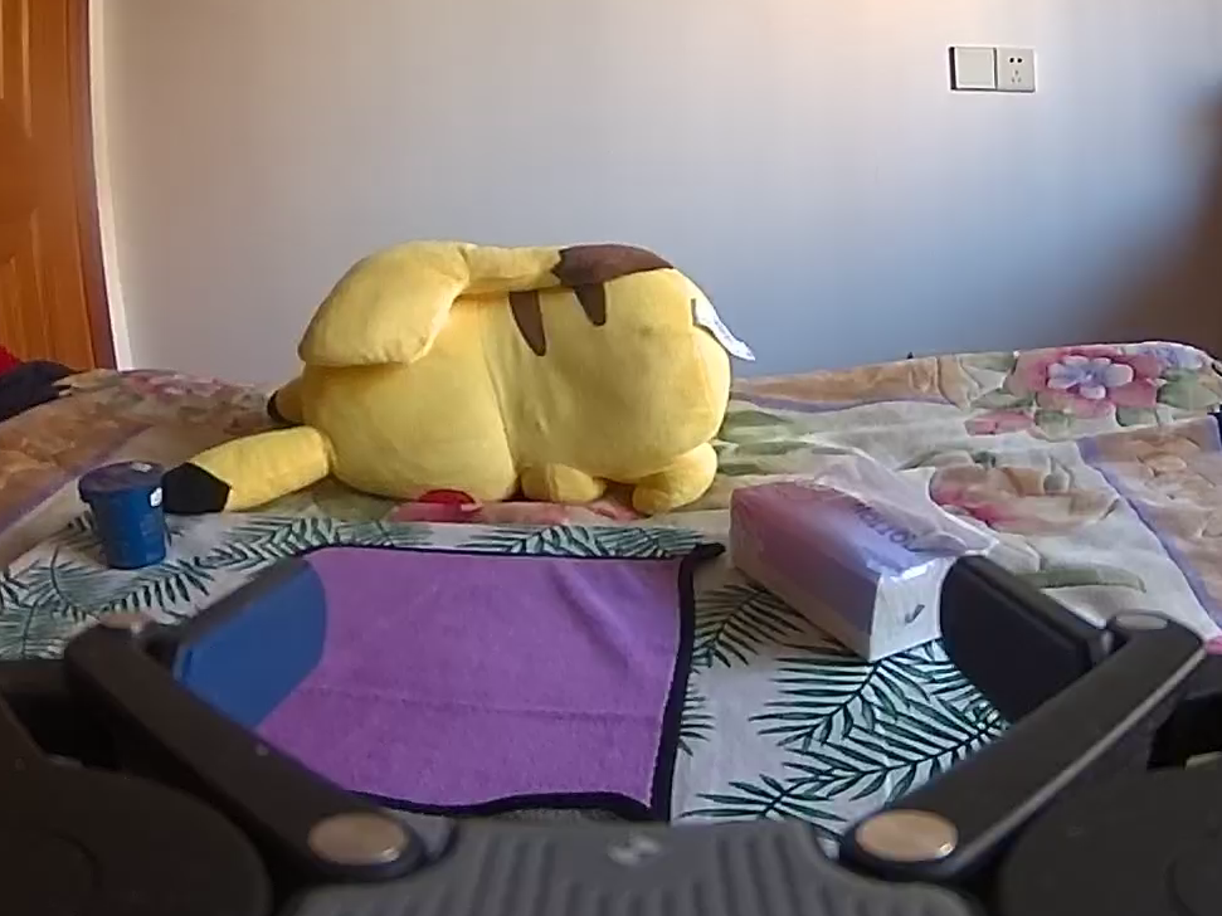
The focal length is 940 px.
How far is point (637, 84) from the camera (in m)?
1.708
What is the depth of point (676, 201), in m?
1.750
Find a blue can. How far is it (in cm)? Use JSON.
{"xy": [126, 496], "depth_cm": 58.2}
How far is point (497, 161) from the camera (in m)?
1.769
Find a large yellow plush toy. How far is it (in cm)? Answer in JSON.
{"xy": [476, 370], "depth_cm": 77.4}
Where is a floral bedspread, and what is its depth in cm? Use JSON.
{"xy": [1111, 490], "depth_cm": 72.1}
